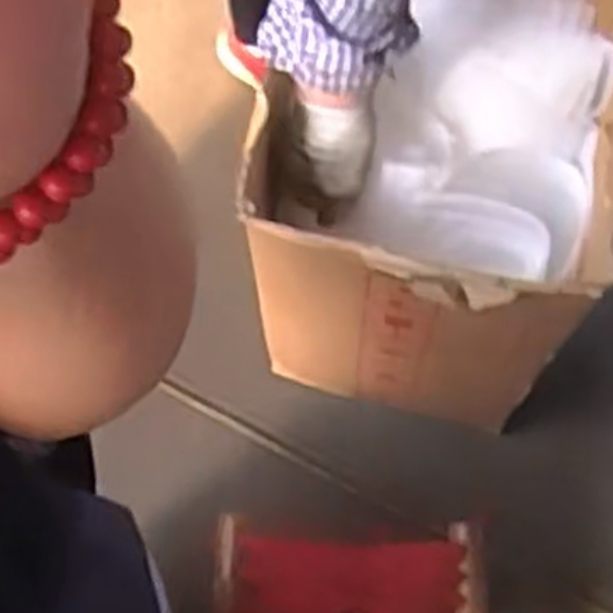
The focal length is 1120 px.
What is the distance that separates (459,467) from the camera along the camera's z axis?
4.171ft

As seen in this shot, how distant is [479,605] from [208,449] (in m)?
0.395

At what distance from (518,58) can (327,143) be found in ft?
0.693

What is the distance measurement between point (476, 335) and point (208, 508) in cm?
48.6

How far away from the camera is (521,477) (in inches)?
48.94

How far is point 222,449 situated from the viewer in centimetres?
131.9

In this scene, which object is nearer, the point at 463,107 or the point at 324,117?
the point at 324,117

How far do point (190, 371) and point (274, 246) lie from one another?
1.531 feet

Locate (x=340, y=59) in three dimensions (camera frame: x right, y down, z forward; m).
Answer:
(0.025, -0.182, 0.819)

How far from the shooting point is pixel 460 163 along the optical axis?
103.3 centimetres

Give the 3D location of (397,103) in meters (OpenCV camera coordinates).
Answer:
(0.081, -0.182, 0.998)

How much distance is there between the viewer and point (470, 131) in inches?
42.58

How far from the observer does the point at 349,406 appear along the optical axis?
131.4 cm

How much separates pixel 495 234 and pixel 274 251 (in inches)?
9.19

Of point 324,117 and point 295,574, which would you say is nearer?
point 324,117

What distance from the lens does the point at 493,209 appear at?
1.002 m

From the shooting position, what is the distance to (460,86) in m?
1.048

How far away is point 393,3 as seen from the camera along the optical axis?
77.9cm

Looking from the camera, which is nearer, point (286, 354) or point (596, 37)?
point (596, 37)

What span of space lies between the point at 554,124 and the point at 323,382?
16.14 inches

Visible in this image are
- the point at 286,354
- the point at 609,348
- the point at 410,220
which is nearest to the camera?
the point at 410,220

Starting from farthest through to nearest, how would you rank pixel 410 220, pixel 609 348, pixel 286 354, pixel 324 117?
pixel 609 348 → pixel 286 354 → pixel 410 220 → pixel 324 117

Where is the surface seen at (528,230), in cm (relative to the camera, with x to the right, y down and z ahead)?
(20.1, -6.9, 102.7)
